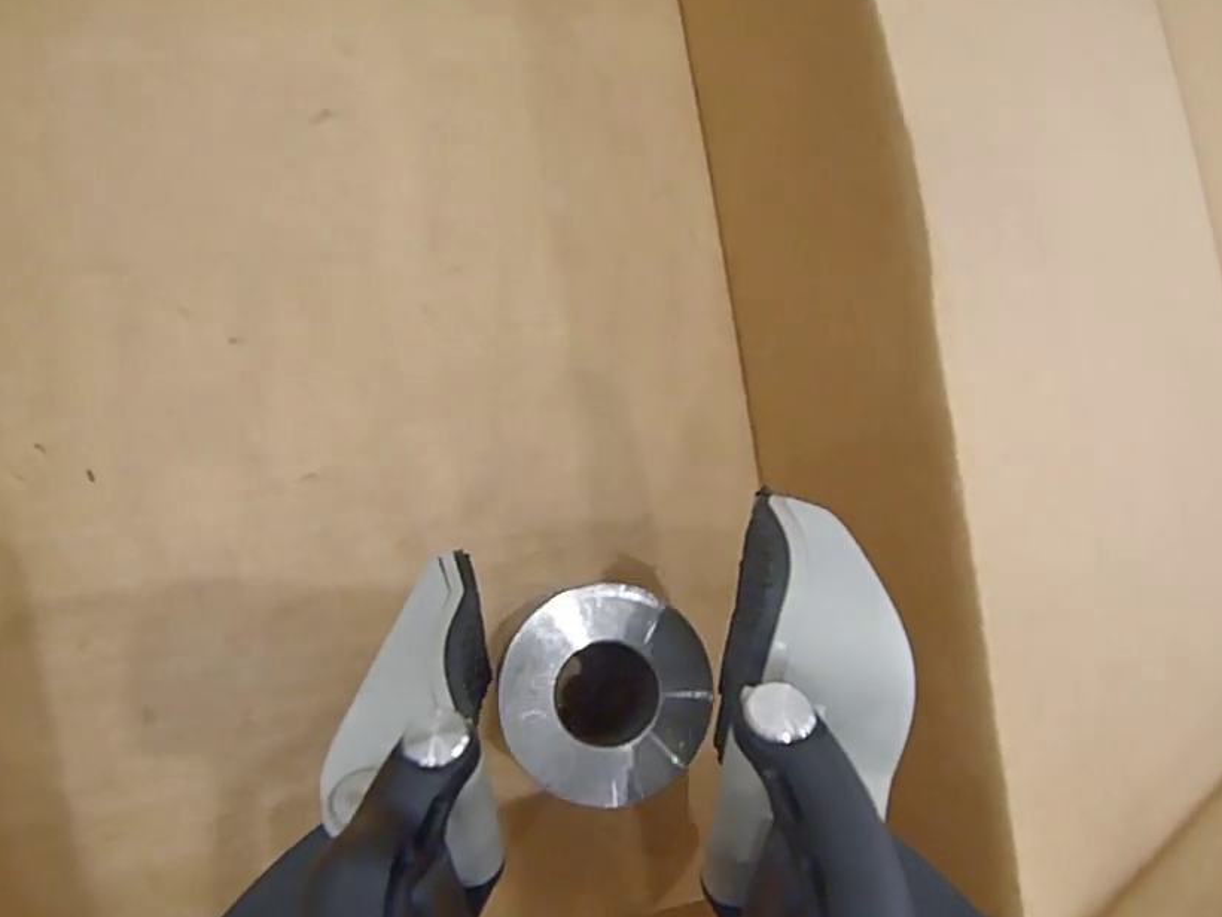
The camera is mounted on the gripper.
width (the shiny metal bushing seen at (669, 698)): 3.6 centimeters.
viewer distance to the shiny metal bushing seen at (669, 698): 11.8 centimeters.
